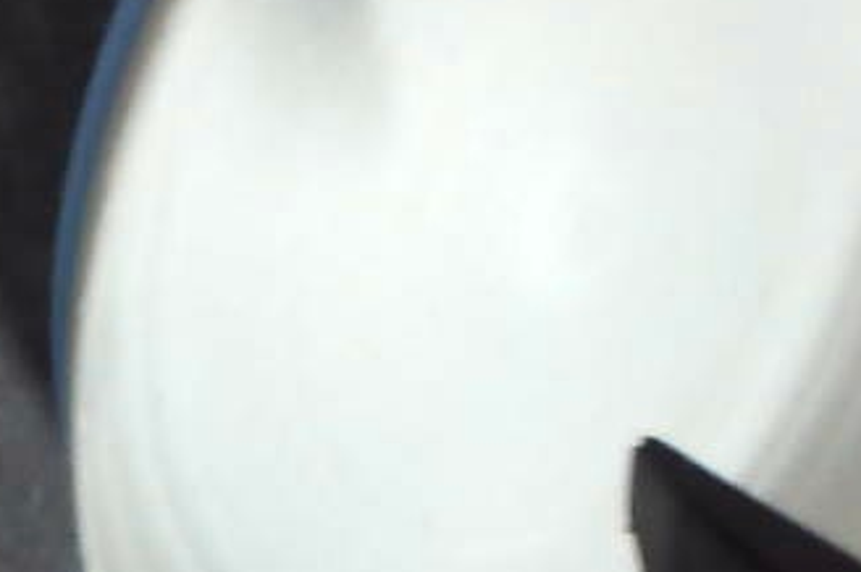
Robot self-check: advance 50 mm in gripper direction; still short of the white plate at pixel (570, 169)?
Yep.

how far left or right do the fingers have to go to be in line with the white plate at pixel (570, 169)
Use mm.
Right by 46 mm.

